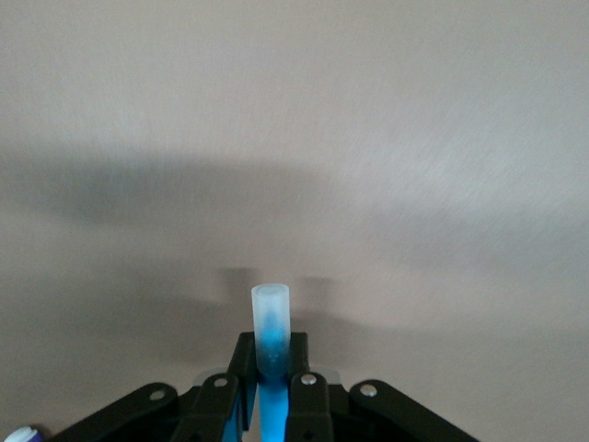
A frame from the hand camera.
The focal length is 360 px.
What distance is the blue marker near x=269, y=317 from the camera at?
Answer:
14cm.
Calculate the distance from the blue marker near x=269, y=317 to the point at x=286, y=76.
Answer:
11cm.
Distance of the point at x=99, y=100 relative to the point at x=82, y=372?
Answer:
14cm.
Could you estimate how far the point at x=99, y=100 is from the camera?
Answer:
17cm.
